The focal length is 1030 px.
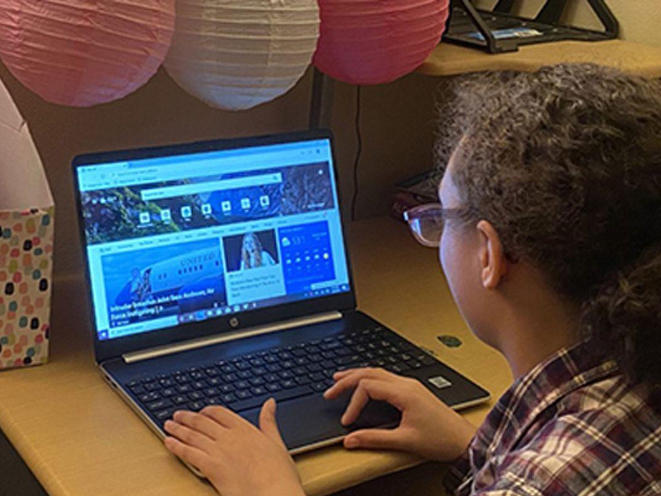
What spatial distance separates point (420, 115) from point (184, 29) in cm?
80

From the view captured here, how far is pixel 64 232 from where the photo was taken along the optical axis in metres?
1.53

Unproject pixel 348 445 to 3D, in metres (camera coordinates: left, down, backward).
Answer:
(-0.02, 0.21, -1.08)

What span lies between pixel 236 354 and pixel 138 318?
0.13m

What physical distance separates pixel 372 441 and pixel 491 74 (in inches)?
25.2

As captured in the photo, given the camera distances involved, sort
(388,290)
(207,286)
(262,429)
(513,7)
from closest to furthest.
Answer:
(262,429) < (207,286) < (388,290) < (513,7)

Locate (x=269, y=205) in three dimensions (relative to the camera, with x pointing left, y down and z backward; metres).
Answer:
(0.08, -0.06, -1.35)

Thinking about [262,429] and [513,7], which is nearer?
[262,429]

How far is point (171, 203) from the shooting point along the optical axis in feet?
4.21

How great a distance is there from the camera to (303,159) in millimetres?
1387

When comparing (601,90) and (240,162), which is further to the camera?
(240,162)

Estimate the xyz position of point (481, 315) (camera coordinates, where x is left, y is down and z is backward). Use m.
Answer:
(-0.14, 0.06, -0.96)

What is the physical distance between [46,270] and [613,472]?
66 centimetres

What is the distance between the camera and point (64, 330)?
1.32 m

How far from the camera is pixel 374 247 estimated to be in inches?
66.9

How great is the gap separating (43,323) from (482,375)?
530mm

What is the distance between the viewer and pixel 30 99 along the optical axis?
143cm

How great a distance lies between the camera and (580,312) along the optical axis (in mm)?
898

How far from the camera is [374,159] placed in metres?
1.84

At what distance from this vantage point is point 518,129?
885mm

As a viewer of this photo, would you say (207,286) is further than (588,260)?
Yes

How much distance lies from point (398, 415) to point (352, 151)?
759mm

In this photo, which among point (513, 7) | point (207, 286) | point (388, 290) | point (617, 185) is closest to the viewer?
point (617, 185)
